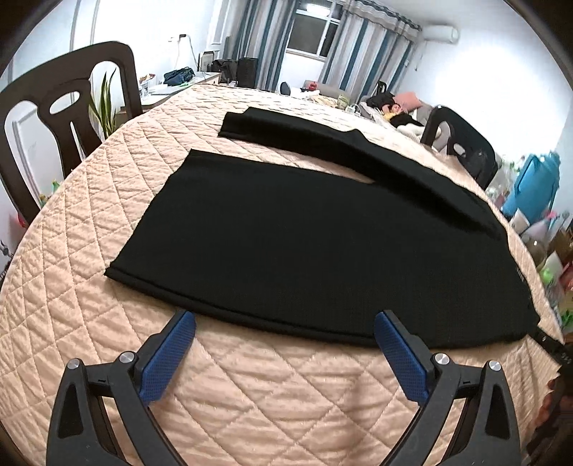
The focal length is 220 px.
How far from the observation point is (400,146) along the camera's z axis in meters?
0.438

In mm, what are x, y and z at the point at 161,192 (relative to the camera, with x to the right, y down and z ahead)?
(-106, -48, 168)

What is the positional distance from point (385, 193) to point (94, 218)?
12.29 inches

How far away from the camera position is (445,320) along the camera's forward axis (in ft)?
0.480

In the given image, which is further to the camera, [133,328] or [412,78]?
[412,78]

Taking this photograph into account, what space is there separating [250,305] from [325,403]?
0.073 m

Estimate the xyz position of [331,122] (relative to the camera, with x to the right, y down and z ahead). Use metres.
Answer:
(0.101, -0.259, 0.398)

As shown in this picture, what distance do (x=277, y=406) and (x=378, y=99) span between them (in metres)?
3.647

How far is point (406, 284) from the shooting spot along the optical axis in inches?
6.38

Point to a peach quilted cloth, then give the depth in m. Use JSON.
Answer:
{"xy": [251, 394], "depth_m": 0.097}

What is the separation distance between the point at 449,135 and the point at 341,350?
2.738ft

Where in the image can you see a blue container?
(534, 186)

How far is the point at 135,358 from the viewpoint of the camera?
2.53 inches

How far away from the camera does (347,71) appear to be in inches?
114.73

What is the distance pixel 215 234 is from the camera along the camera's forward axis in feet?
0.500

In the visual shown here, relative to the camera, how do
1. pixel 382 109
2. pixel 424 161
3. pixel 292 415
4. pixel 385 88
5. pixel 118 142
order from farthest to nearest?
pixel 385 88 → pixel 382 109 → pixel 424 161 → pixel 118 142 → pixel 292 415

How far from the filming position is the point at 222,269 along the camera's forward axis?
13.6 centimetres

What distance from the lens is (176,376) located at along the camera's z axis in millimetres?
93

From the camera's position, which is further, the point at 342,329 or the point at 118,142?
the point at 118,142
